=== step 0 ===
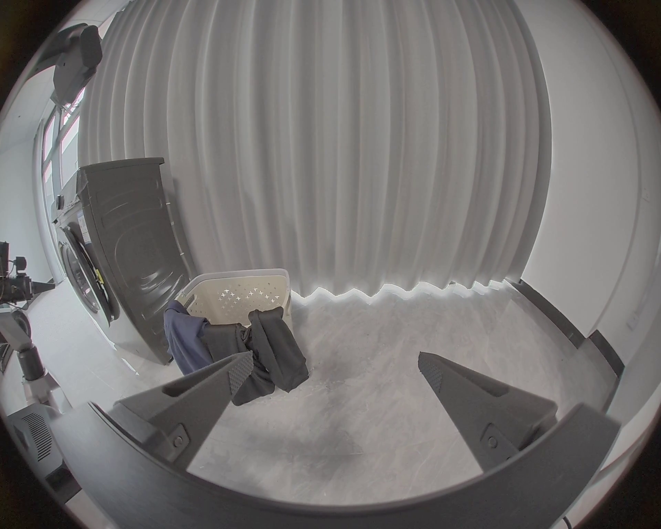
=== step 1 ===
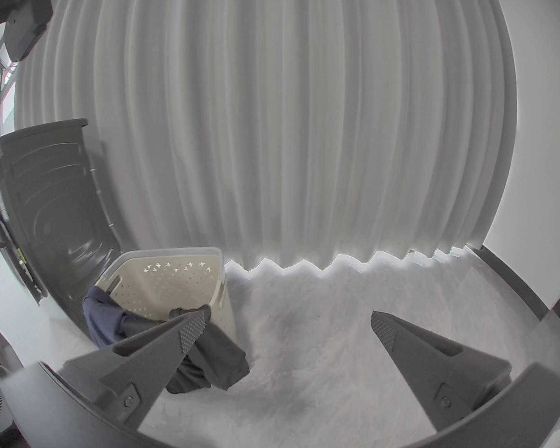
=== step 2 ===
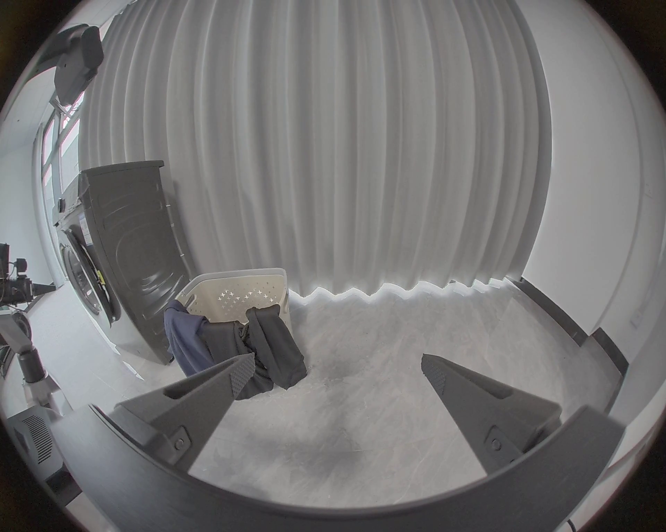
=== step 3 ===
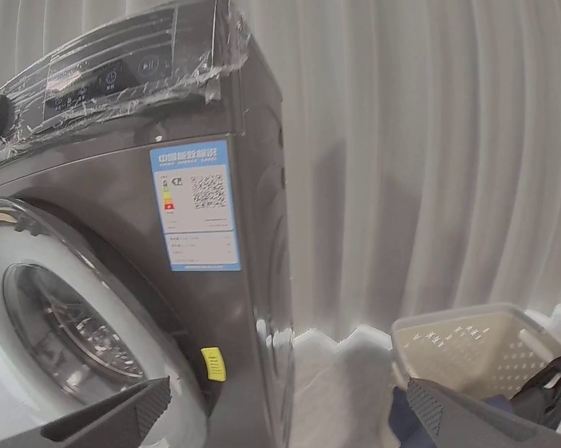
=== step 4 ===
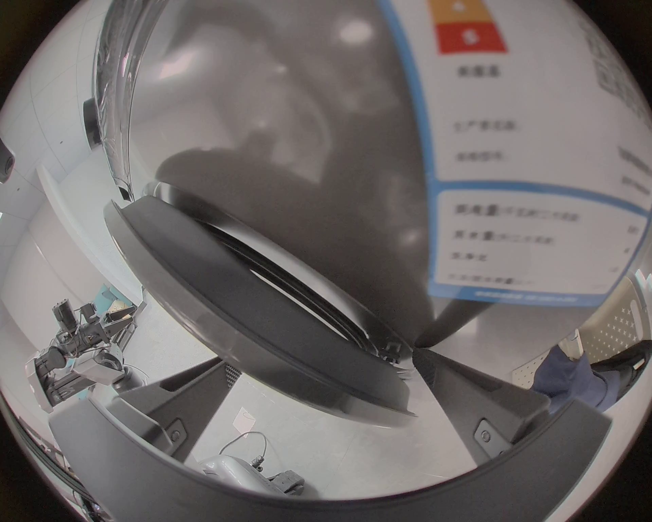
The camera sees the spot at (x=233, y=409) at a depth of 57.5 centimetres.
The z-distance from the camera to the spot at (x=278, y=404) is 55.4 centimetres.
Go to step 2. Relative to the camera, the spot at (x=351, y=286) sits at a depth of 108.1 centimetres.
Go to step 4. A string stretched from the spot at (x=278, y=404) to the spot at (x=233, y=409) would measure 24.6 centimetres.
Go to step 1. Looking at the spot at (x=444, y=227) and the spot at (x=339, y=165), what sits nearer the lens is the spot at (x=339, y=165).
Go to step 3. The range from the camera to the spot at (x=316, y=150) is 76.4 centimetres.
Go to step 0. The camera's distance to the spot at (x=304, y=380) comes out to 53.4 centimetres.
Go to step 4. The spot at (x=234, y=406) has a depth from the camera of 58.7 centimetres.
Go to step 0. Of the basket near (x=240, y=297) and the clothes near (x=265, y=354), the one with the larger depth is the basket.
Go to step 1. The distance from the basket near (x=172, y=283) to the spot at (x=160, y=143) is 58.9 centimetres.
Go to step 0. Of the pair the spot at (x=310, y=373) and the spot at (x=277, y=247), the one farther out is the spot at (x=277, y=247).
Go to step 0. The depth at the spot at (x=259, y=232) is 83.5 centimetres.
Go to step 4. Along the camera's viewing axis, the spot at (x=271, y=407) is 55.2 centimetres out.
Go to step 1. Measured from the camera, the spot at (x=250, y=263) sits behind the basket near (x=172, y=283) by 32.6 centimetres.
